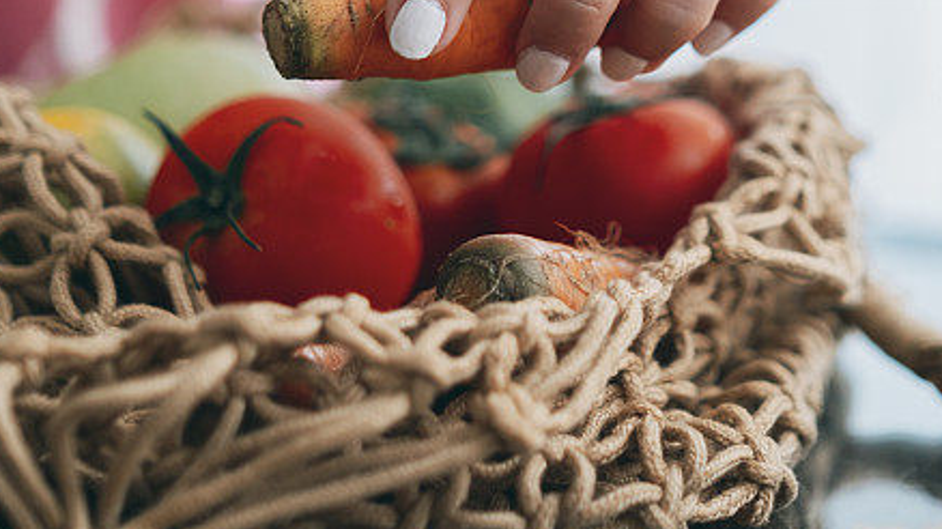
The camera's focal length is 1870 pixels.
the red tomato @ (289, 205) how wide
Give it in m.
0.065 m.
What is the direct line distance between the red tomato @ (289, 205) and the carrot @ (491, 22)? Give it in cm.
6.6 cm.
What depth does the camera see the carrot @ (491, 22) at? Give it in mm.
460 mm.
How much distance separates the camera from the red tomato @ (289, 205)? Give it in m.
0.443 m.
